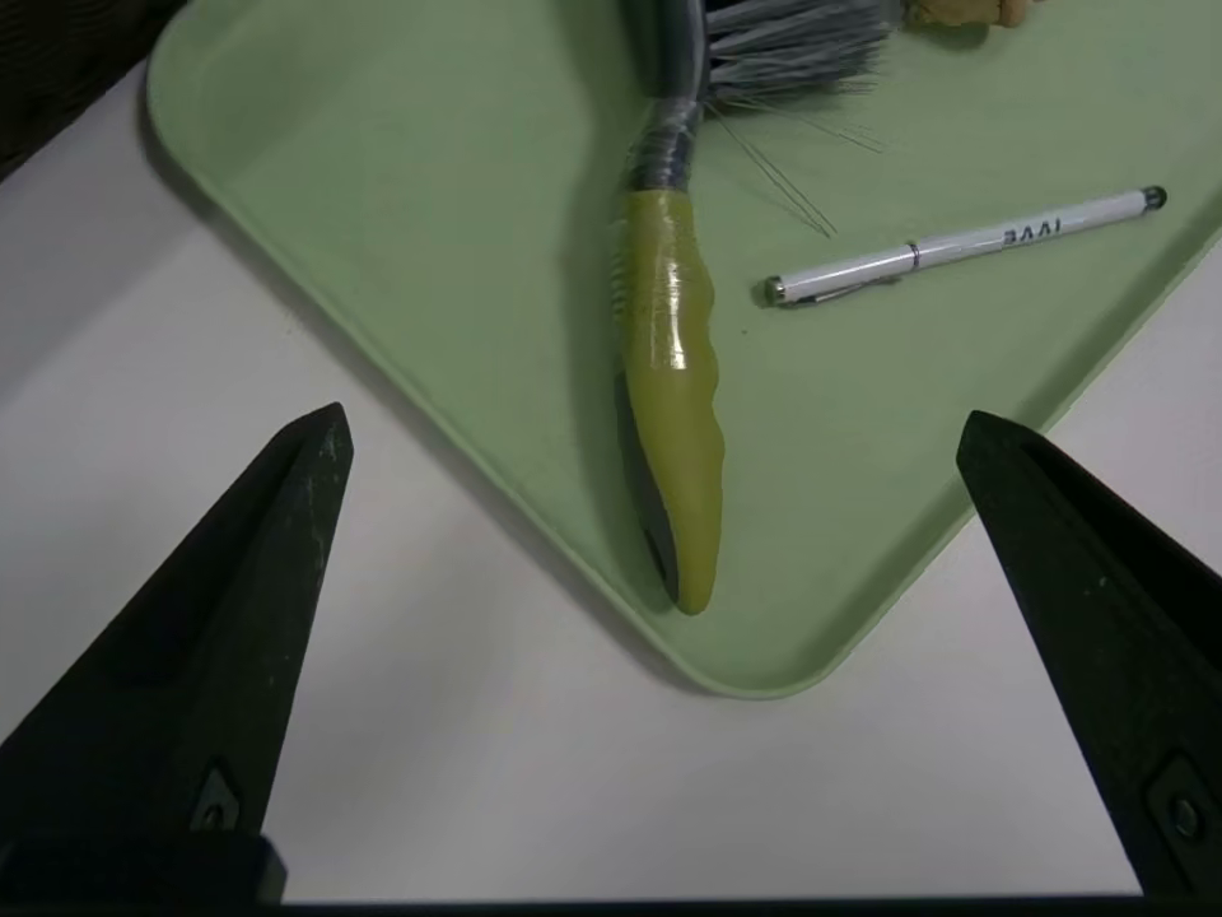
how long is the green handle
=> 11.5 centimeters
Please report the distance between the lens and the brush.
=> 23.5 centimeters
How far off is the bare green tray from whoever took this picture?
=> 24.8 centimeters
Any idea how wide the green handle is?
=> 2.3 centimeters
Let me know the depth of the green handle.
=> 22.2 centimeters
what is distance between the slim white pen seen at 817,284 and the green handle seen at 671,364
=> 6.1 centimeters
